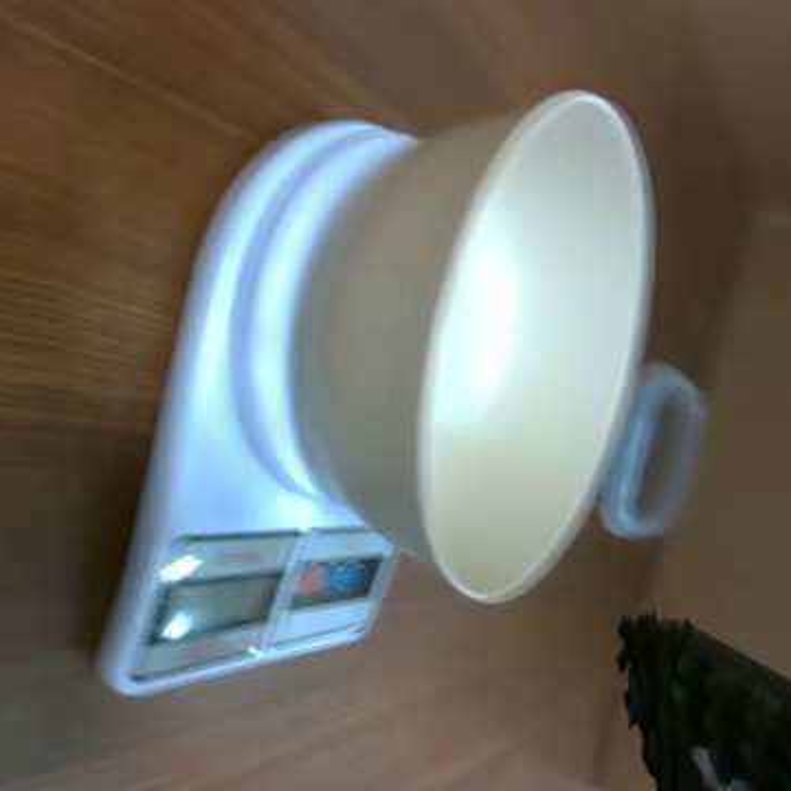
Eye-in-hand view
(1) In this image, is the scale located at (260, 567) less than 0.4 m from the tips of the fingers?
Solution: yes
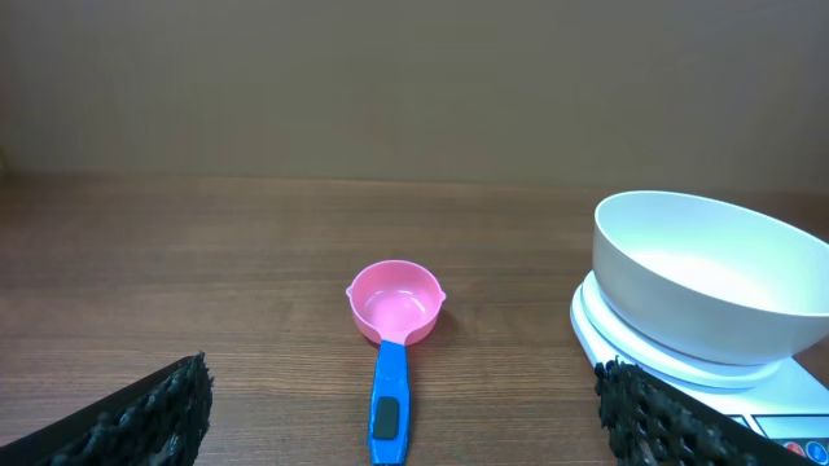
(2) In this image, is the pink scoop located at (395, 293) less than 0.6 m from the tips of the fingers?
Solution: yes
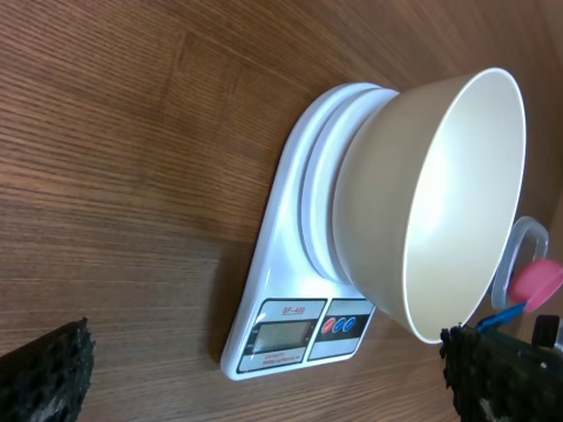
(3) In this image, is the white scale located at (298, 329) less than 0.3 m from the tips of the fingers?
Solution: yes
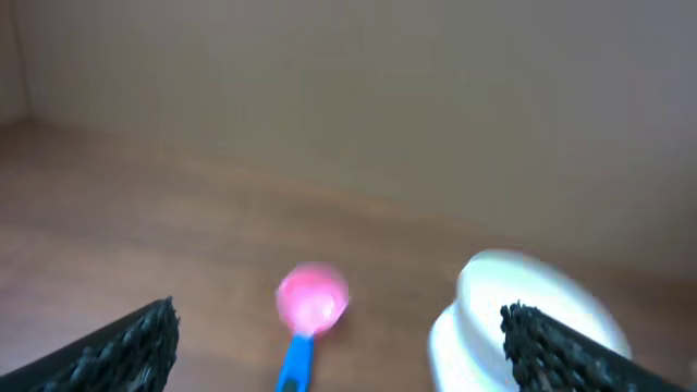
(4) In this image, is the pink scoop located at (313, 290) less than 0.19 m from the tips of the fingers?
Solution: no
